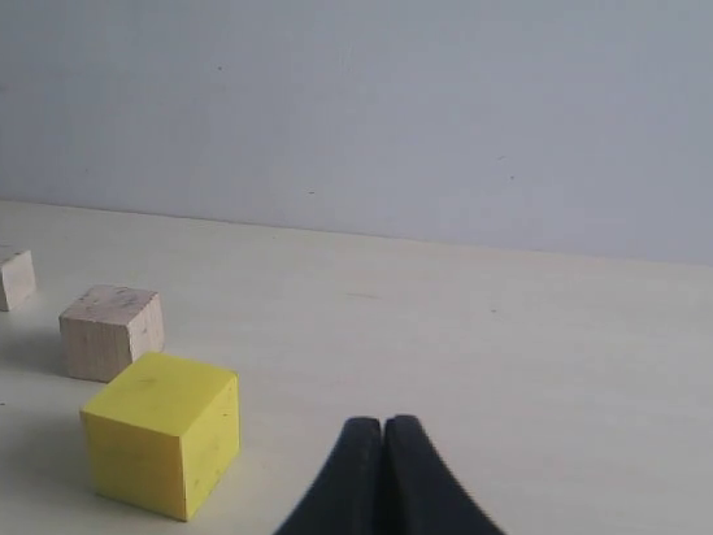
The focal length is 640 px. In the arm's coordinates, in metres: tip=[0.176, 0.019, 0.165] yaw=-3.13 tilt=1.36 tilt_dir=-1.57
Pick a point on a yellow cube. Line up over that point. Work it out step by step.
Yellow cube: at (161, 425)
Spot straight below the gripper: below the picture
Offset right in the picture ≈ -0.097 m
Offset up in the picture ≈ 0.157 m
Picture right, in the arm's axes = (cos(yaw), sin(yaw)) = (cos(-3.13), sin(-3.13)) = (-1.000, -0.012)
Picture up, in the arm's axes = (-sin(yaw), cos(yaw)) = (0.012, -1.000)
Move = offset right * picture right + offset up * picture up = -0.097 * (-1.000, -0.012) + 0.157 * (0.012, -1.000) = (0.099, -0.156) m
Target = tip + move = (0.176, 0.019) + (0.099, -0.156) = (0.275, -0.137) m
Distance to move = sqrt(0.099^2 + (-0.156)^2) = 0.185 m
Lined up before the move (within 0.02 m)? 0.185 >= 0.02, so no
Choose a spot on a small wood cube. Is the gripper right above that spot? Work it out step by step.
Small wood cube: at (112, 325)
Spot straight below the gripper: below the picture
Offset right in the picture ≈ -0.162 m
Offset up in the picture ≈ 0.265 m
Picture right, in the arm's axes = (cos(yaw), sin(yaw)) = (cos(-3.13), sin(-3.13)) = (-1.000, -0.012)
Picture up, in the arm's axes = (-sin(yaw), cos(yaw)) = (0.012, -1.000)
Move = offset right * picture right + offset up * picture up = -0.162 * (-1.000, -0.012) + 0.265 * (0.012, -1.000) = (0.165, -0.263) m
Target = tip + move = (0.176, 0.019) + (0.165, -0.263) = (0.341, -0.244) m
Distance to move = sqrt(0.165^2 + (-0.263)^2) = 0.310 m
Lined up (within 0.02 m)? 0.310 >= 0.02, so no
